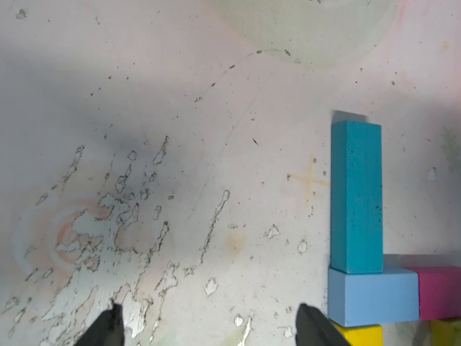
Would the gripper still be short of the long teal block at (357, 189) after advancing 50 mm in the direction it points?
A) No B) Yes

B) Yes

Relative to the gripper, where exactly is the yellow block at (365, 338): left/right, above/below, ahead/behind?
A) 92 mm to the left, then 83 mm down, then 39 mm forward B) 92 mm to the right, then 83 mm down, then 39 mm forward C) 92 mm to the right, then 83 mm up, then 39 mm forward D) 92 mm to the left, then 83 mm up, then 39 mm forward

B) 92 mm to the right, then 83 mm down, then 39 mm forward

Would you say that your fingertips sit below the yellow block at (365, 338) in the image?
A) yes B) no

B) no

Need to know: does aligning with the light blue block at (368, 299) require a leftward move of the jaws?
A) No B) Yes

A) No

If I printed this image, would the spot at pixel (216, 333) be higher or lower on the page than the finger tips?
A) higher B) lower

B) lower

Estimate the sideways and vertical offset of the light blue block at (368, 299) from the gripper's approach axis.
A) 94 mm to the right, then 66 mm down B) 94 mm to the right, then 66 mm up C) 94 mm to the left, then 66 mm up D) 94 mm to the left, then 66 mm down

A) 94 mm to the right, then 66 mm down

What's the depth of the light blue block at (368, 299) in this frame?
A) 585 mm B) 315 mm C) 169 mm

C) 169 mm

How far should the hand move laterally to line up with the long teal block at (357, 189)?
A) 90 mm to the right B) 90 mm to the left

A) 90 mm to the right

